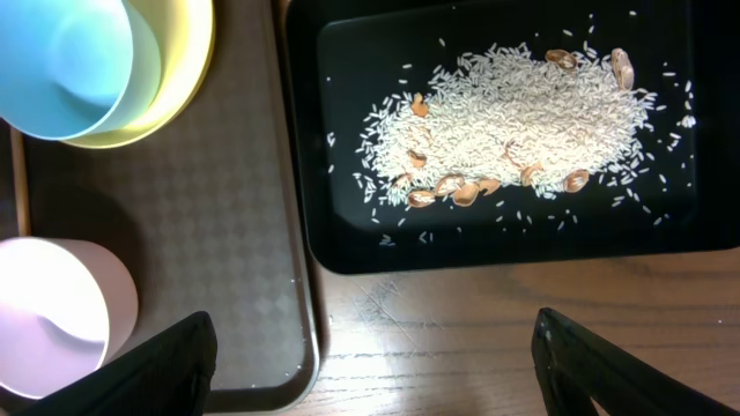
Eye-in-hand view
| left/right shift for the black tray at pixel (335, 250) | Left by 2.3 cm |
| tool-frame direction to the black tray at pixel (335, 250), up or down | Down |
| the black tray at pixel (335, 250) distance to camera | 27.6 cm |
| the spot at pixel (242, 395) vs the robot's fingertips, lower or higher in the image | Lower |
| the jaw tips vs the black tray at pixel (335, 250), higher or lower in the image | Lower |
